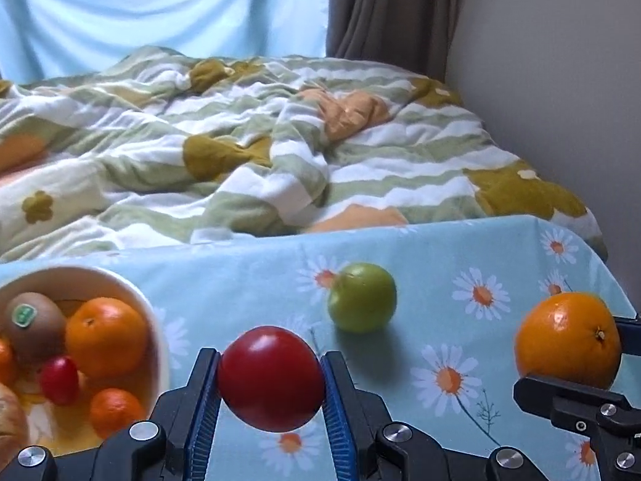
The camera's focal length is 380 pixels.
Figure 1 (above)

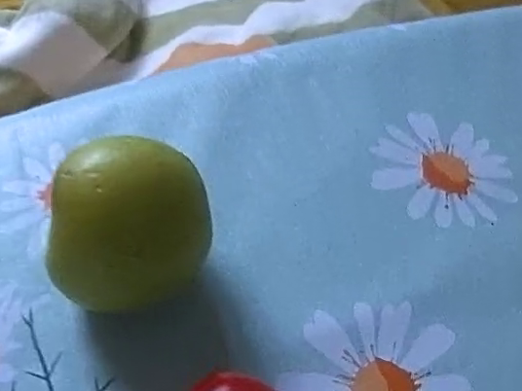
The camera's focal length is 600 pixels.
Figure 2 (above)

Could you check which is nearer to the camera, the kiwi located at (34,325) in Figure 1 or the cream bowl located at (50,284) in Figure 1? the kiwi
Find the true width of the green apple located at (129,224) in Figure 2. about 4.6cm
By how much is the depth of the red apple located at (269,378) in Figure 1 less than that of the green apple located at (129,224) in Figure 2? 5.8cm
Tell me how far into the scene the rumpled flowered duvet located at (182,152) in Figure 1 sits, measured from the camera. about 67.8cm
